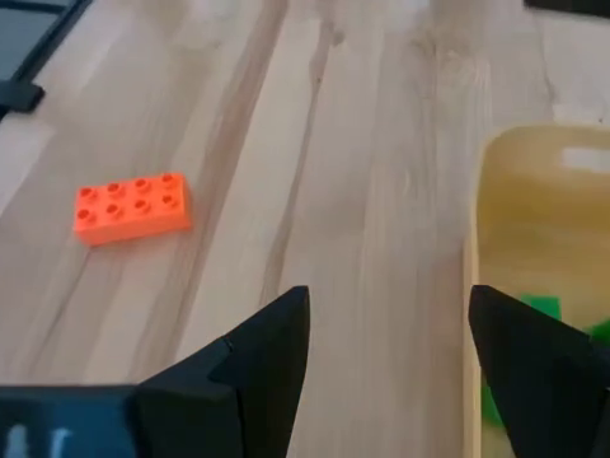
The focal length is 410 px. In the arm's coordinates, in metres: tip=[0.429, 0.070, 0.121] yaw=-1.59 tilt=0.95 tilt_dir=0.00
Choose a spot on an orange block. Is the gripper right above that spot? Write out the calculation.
Orange block: pixel (132, 208)
Where the gripper would land: (375, 395)
Offset right in the image ≈ -0.139 m
Offset up in the image ≈ 0.095 m
Image right, in the arm's axes = (cos(yaw), sin(yaw)) = (cos(-1.59), sin(-1.59)) = (-0.019, -1.000)
Image up, in the arm's axes = (-sin(yaw), cos(yaw)) = (1.000, -0.019)
Move = offset right · image right + offset up · image up = -0.139 · (-0.019, -1.000) + 0.095 · (1.000, -0.019) = (0.098, 0.137) m
Goal = tip + move = (0.429, 0.070) + (0.098, 0.137) = (0.527, 0.207) m
Length of the move = √(0.098² + 0.137²) = 0.168 m
Lined up (within 0.02 m)? 0.168 ≥ 0.02, so no
